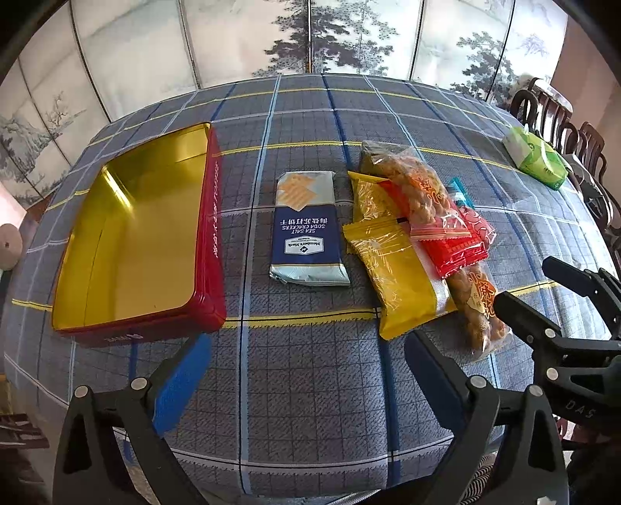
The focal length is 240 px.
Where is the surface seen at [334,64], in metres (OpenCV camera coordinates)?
(0.103, -0.826, 0.733)

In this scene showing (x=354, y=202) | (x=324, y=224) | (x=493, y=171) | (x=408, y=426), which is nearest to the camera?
(x=408, y=426)

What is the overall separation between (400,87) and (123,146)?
0.615 m

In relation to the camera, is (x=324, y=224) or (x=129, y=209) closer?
(x=324, y=224)

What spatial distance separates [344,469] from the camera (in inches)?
4.47

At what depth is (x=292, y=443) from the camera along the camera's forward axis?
0.126m

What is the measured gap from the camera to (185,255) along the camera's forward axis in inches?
7.84

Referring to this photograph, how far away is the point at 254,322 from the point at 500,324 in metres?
0.198

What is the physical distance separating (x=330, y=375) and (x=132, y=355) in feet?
0.546

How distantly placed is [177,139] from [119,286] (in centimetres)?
18.8

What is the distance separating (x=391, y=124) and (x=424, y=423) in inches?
14.96

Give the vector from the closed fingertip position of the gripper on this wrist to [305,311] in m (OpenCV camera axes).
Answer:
(-0.003, 0.000, 0.044)

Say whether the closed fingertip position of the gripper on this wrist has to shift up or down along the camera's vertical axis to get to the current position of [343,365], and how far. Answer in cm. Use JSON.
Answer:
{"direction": "down", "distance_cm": 3.4}

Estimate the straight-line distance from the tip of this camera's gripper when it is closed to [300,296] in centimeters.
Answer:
5.1

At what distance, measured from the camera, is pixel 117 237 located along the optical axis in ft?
0.698

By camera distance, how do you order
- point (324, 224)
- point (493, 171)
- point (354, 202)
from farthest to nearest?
point (493, 171)
point (354, 202)
point (324, 224)

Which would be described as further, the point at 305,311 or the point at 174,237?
the point at 174,237

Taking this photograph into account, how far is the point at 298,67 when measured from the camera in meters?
0.731

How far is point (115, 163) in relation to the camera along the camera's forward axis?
0.222 meters

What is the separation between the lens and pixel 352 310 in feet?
0.564

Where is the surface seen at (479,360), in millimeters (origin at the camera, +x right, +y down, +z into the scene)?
(139, 79, 148)

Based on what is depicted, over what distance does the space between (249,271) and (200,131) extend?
0.193 metres

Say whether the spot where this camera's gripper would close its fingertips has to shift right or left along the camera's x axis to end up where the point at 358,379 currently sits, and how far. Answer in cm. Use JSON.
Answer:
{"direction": "right", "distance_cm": 3.3}

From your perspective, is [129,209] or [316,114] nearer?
[129,209]

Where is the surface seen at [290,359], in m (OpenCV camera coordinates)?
(-0.014, 0.066, 0.157)

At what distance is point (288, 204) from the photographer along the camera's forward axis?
0.205 m

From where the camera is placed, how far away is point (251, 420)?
0.440 feet
